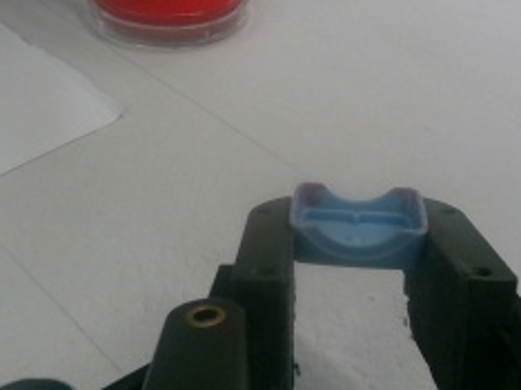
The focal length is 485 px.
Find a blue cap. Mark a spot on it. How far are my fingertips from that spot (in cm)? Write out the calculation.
Where the fingertips would meet: pixel (347, 248), depth: about 11.2 cm
Blue cap: pixel (355, 223), depth: about 8.3 cm
Ahead = object depth - fingertip depth = 8.3 - 11.2 = -2.9 cm
Right of the fingertips: about -0.1 cm
Down from the fingertips: about -0.6 cm
Total distance = sqrt(ahead^2 + right^2 + down^2) = sqrt((-2.9)^2 + (-0.1)^2 + (-0.6)^2) = 3.0 cm
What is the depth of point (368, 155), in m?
0.194
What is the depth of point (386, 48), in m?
0.253
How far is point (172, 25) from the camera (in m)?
0.223
